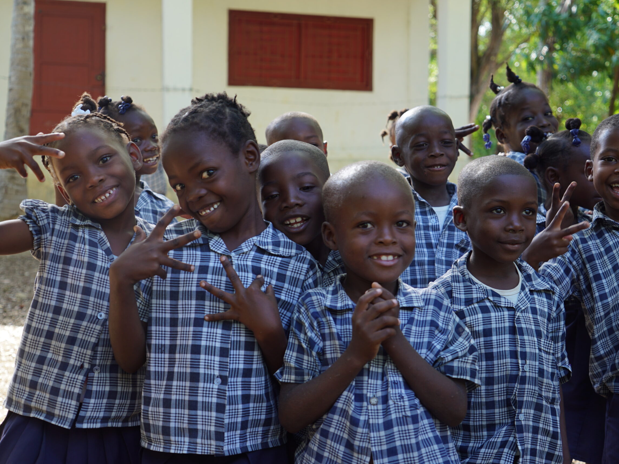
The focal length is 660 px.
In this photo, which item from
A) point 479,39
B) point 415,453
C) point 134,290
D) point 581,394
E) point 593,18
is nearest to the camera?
point 415,453

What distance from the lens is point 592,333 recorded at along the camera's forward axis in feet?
8.49

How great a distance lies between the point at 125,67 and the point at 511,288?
25.9 ft

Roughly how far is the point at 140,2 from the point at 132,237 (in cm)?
766

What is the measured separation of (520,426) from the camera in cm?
202

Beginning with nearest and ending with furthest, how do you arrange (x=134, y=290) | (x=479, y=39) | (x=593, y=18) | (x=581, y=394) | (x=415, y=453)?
(x=415, y=453) < (x=134, y=290) < (x=581, y=394) < (x=593, y=18) < (x=479, y=39)

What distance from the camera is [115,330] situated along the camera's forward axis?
6.37 feet

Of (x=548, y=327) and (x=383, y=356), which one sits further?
(x=548, y=327)

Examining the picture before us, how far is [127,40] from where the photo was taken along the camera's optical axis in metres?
8.97

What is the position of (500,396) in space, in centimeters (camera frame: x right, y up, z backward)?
(59, -51, -204)

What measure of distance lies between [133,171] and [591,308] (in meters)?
1.80

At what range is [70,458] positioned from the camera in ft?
6.73

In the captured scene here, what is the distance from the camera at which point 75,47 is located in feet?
29.0

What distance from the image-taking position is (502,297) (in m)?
2.10

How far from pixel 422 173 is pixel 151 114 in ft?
22.0

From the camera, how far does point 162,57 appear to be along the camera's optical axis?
838 centimetres

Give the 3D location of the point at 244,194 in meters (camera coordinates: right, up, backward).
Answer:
(-0.20, 0.12, -2.05)

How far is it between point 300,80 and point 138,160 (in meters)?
7.34

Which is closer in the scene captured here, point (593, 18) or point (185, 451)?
point (185, 451)

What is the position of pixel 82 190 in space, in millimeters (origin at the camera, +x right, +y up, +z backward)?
(-727, 132, -2124)

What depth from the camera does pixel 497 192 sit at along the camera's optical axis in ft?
7.10

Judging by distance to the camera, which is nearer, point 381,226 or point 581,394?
point 381,226

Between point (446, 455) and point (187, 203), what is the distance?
1033 millimetres
